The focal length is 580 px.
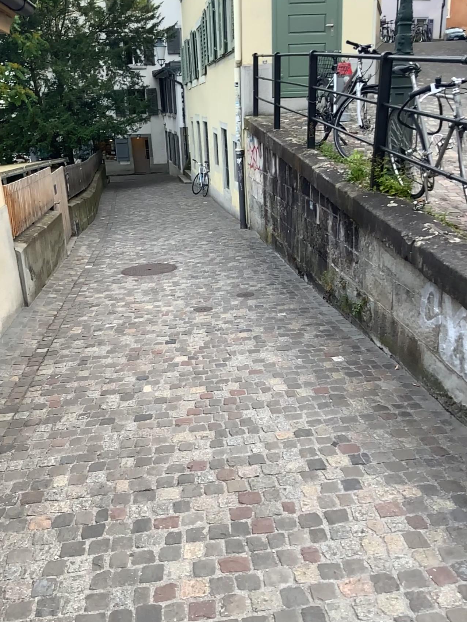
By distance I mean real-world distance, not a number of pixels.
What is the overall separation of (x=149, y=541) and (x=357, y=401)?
1583 millimetres

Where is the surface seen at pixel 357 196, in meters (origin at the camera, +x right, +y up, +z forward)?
(0.91, 0.84, 4.26)

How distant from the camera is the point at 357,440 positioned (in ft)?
10.0

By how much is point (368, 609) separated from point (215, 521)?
742 mm

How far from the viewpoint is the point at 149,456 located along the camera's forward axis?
3.03 metres

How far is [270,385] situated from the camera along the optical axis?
380cm

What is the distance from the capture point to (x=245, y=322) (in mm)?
4937

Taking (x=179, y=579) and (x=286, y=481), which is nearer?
(x=179, y=579)

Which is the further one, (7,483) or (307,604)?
(7,483)

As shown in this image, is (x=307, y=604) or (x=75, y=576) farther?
(x=75, y=576)

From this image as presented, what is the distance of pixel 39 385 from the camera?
13.1 ft

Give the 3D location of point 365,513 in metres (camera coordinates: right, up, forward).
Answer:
(0.56, -0.85, 2.47)

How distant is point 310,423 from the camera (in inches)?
128

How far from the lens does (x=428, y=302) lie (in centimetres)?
342

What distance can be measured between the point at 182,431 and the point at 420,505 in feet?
4.38

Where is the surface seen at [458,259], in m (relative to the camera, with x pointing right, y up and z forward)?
(1.19, 0.27, 3.06)

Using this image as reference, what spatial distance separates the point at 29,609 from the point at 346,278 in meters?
3.49

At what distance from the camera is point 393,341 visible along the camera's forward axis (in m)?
4.06

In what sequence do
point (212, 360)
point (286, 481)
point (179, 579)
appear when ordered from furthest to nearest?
1. point (212, 360)
2. point (286, 481)
3. point (179, 579)

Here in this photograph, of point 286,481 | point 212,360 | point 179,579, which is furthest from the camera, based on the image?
point 212,360

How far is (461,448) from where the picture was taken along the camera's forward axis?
2.91 meters

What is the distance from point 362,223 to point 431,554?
8.23 ft

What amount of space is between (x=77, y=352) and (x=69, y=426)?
125cm
